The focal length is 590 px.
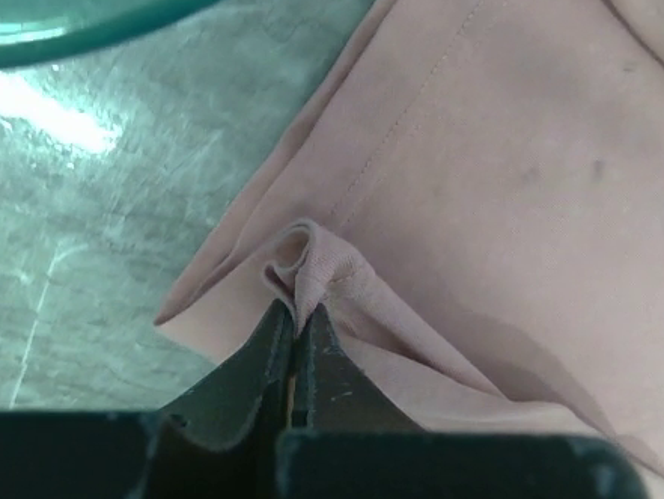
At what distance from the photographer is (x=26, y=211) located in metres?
0.161

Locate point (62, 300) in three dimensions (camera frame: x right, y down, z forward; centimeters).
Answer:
(-8.1, 1.5, 17.5)

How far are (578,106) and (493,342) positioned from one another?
0.086 m

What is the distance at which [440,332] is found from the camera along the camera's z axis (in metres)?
0.206

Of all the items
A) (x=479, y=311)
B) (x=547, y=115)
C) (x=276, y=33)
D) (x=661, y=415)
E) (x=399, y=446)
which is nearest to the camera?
(x=399, y=446)

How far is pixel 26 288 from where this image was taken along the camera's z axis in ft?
0.562

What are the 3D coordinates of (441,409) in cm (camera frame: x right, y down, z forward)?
(3.6, 5.2, 19.2)

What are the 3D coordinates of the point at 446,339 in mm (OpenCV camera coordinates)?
(36, 29, 188)

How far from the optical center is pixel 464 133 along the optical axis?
0.176 m

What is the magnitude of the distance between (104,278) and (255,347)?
0.281 ft

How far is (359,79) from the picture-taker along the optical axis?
162 millimetres

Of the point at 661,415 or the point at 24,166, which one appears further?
the point at 661,415

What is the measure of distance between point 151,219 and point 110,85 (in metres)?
0.039

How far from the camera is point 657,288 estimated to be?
0.216 m

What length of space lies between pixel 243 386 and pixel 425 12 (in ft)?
0.379

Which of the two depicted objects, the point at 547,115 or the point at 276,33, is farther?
the point at 547,115

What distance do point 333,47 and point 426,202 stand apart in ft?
0.181

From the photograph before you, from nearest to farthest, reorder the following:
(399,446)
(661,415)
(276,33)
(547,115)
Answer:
1. (399,446)
2. (276,33)
3. (547,115)
4. (661,415)

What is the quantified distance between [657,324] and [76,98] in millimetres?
214

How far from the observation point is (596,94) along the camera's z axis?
7.01 inches

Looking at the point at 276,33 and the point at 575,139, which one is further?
the point at 575,139

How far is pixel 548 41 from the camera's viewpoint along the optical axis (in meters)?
0.168

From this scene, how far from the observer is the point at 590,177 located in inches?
7.48
